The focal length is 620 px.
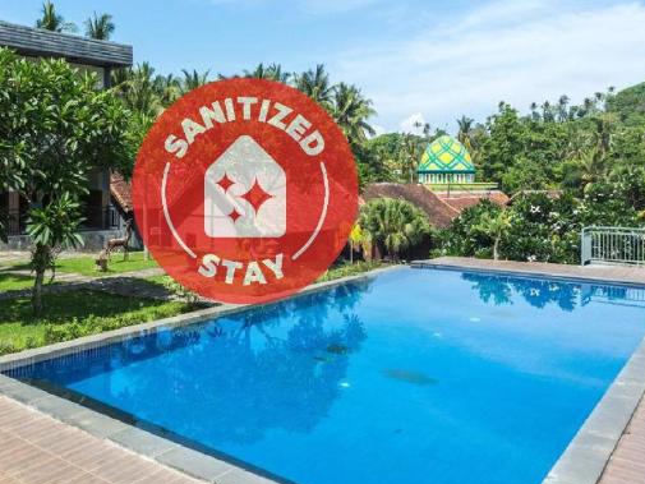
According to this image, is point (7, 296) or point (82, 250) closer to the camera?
point (7, 296)

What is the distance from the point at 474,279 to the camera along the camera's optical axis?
2022 cm

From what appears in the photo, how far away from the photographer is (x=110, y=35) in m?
41.4

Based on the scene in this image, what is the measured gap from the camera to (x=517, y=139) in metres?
73.5

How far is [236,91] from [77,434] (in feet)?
76.9

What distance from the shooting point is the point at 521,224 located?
2307 centimetres

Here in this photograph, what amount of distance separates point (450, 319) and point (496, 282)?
530 cm

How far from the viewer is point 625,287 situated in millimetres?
18077

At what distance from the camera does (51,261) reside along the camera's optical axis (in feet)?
38.4

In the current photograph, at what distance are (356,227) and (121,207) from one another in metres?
9.53

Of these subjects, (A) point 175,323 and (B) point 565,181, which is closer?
(A) point 175,323

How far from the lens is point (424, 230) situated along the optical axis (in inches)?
1000

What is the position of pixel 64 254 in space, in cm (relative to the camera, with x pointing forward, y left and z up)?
(2090, 912, -44)

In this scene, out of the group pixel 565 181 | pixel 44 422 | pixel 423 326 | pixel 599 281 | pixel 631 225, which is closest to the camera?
pixel 44 422

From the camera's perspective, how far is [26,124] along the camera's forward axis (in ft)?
32.8

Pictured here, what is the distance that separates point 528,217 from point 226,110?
1176 centimetres

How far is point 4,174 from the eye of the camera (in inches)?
390

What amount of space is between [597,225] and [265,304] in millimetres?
13452

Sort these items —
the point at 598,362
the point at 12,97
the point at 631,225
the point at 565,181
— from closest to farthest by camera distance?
the point at 12,97 < the point at 598,362 < the point at 631,225 < the point at 565,181

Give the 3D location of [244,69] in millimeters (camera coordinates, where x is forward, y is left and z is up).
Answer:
(33727, 4448, 9723)

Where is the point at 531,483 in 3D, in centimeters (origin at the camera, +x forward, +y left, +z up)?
(722, -219, -255)

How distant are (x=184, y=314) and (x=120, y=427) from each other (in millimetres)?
5638

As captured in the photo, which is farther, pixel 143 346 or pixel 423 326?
pixel 423 326
